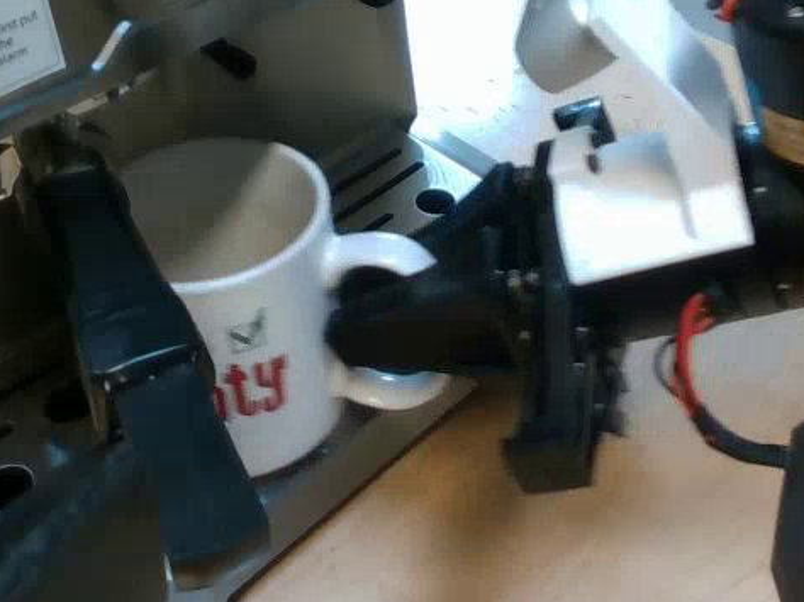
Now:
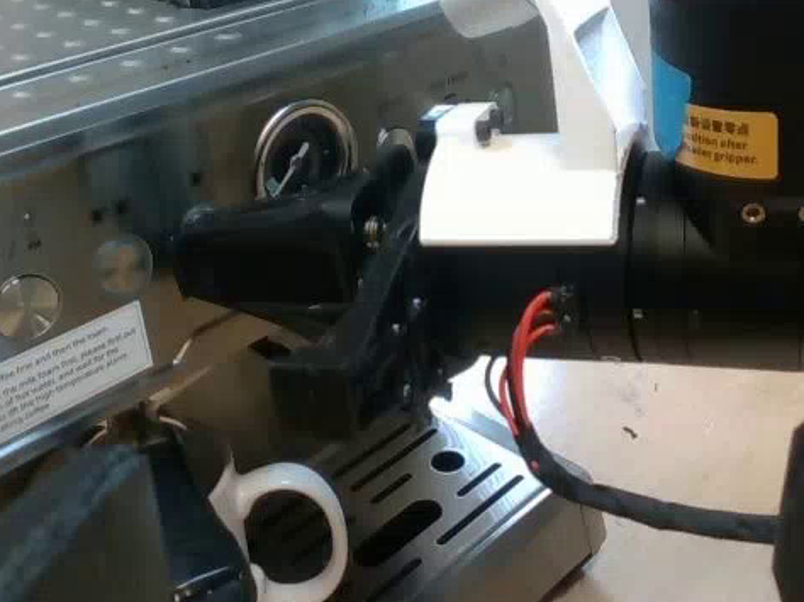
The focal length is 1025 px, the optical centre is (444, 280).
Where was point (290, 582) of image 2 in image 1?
hidden
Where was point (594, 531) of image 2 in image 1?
hidden
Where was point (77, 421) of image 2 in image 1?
out of view
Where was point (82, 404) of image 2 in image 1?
out of view
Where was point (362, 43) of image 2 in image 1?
out of view
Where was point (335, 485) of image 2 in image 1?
hidden
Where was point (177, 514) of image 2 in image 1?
[106, 270]
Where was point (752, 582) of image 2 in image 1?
[760, 347]
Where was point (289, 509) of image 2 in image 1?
hidden
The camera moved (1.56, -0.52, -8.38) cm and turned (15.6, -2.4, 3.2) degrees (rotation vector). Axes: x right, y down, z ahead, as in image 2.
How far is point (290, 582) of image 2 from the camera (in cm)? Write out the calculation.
Match in image 1: hidden, so can't triangulate
Depth ≈ 48.6 cm
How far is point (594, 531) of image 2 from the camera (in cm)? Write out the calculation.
Match in image 1: hidden, so can't triangulate
Depth ≈ 55.0 cm
